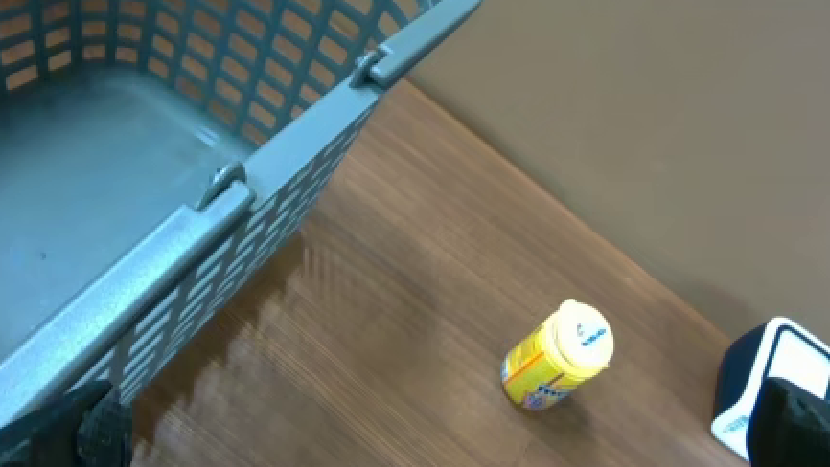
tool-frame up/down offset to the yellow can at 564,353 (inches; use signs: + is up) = -9.6
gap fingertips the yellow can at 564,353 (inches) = 15.6
